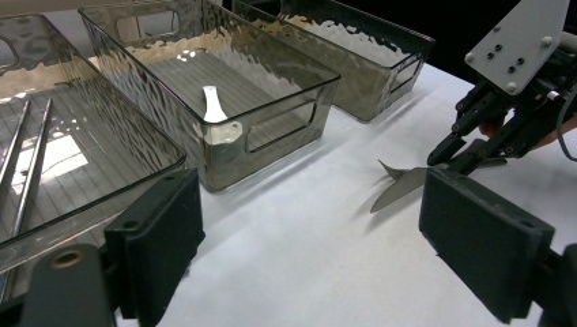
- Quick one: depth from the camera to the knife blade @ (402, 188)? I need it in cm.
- 27.8 centimeters
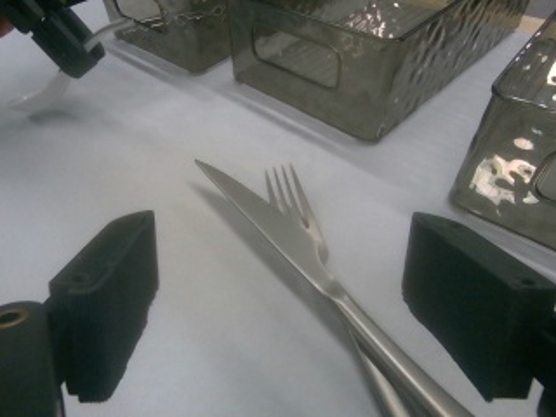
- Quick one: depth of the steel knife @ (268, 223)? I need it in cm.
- 21.5 centimeters
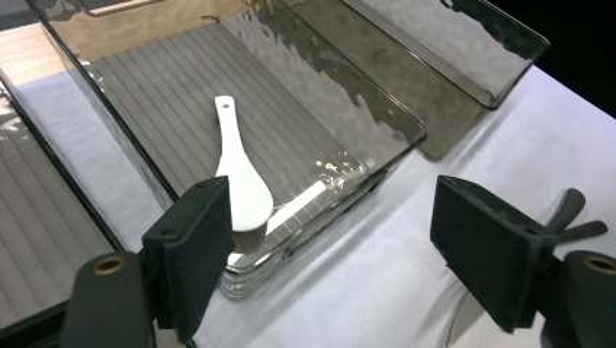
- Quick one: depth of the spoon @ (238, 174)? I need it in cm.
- 22.8 centimeters
